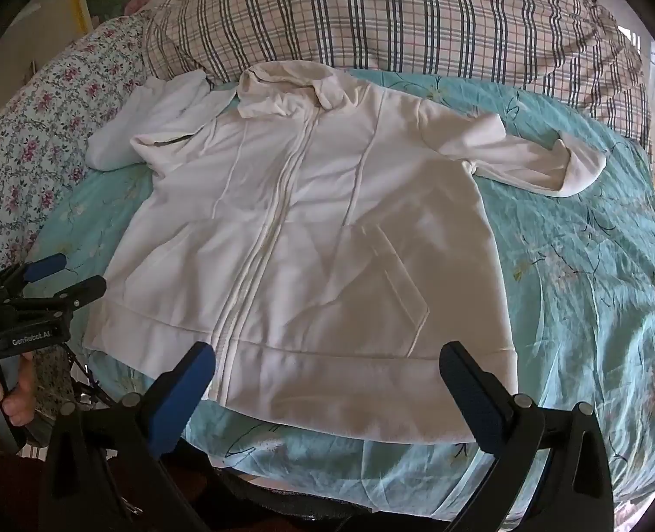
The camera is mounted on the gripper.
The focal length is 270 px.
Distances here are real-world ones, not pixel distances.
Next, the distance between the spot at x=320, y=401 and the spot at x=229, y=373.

8.6 centimeters.

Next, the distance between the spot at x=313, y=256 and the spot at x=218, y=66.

64.6 centimeters.

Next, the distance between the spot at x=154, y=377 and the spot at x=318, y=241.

22.9 centimeters.

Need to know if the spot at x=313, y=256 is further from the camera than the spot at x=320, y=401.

Yes.

